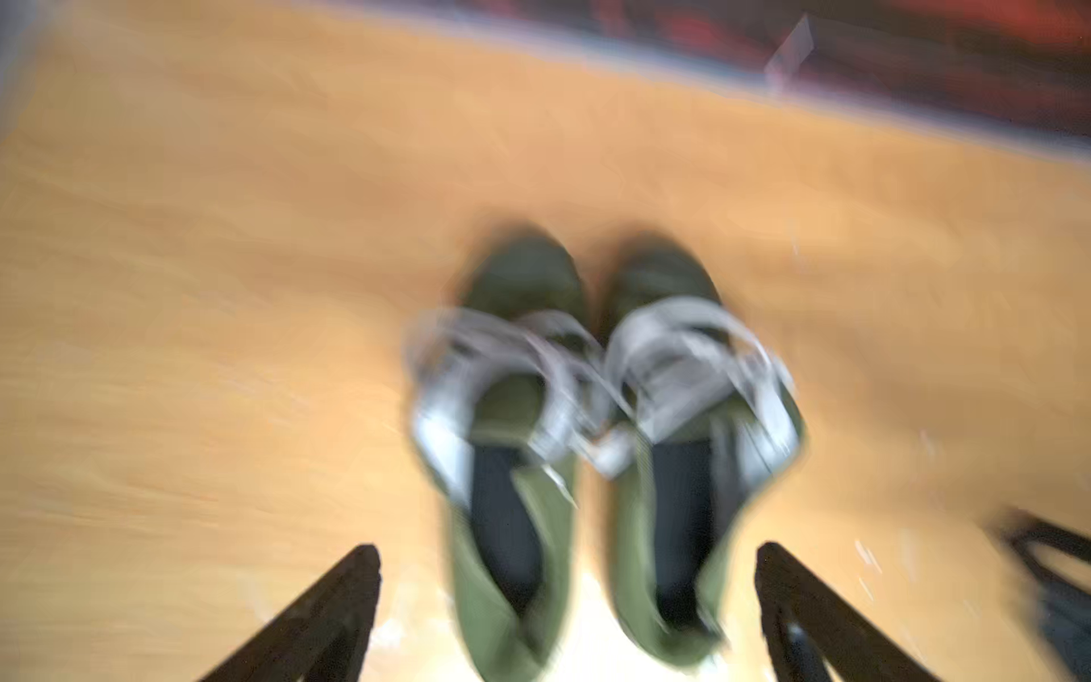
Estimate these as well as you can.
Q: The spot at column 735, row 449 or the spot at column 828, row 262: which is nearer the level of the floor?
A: spot at column 828, row 262
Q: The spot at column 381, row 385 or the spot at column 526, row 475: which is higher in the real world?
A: spot at column 526, row 475
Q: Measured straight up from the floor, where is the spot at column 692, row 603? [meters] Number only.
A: 0.041
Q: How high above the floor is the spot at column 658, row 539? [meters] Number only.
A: 0.040
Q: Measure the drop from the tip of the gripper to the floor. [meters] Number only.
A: 0.183
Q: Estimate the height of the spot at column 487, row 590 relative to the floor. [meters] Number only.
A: 0.054
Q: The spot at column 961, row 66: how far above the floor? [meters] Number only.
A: 0.052
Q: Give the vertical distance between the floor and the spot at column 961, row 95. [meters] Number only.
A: 0.027
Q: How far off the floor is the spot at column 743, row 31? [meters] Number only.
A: 0.043
